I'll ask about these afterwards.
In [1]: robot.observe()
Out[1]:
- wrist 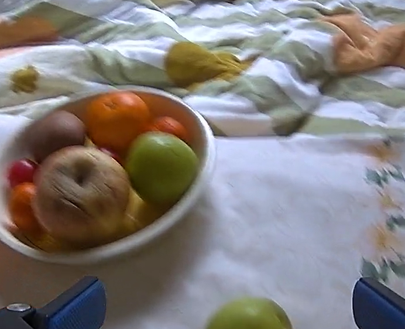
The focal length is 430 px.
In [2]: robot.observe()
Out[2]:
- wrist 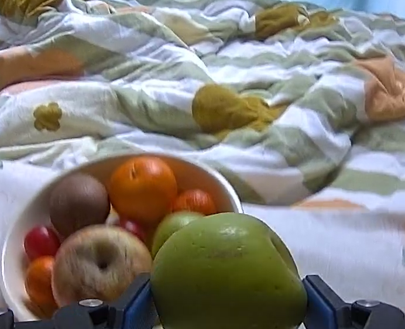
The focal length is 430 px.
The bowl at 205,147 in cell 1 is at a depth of 33.9 centimeters.
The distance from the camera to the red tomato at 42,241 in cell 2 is 32.9 centimeters.
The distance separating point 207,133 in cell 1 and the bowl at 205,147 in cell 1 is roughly 1.4 centimeters.
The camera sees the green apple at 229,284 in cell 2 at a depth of 11.0 centimeters.
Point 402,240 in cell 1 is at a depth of 29.6 centimeters.
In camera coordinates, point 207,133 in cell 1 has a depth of 34.6 centimeters.
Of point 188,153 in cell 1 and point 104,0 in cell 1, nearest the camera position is point 188,153 in cell 1.
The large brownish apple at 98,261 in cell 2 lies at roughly 26.9 centimeters from the camera.
